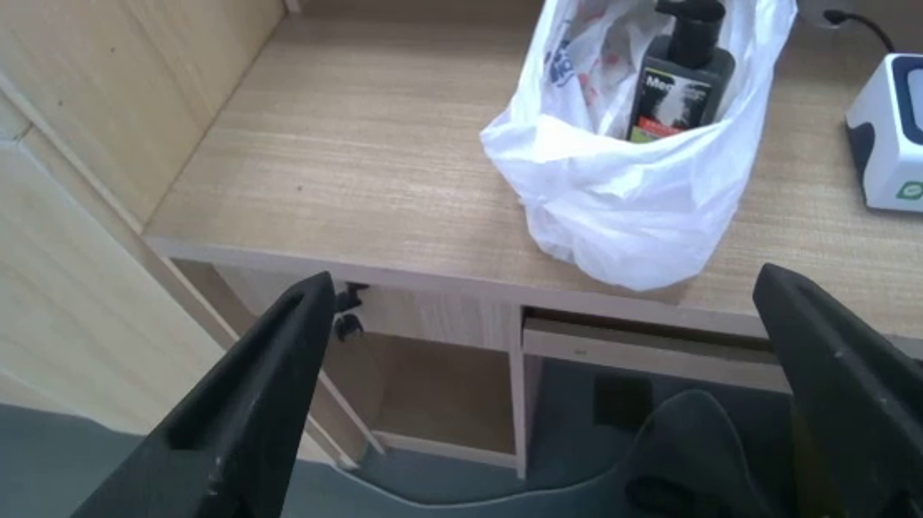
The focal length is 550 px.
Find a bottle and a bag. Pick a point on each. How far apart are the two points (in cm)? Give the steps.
Bottle: at (686, 67), depth: about 36.0 cm
Bag: at (631, 203), depth: about 30.3 cm
Difference in the image plane: about 11.4 cm
Depth difference = 36.0 - 30.3 = 5.7 cm
Straight-line distance = sqrt(difference in the image plane^2 + depth difference^2) = sqrt(11.4^2 + 5.7^2) = 12.7 cm
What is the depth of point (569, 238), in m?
0.35
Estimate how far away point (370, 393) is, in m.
0.88
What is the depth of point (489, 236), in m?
0.41
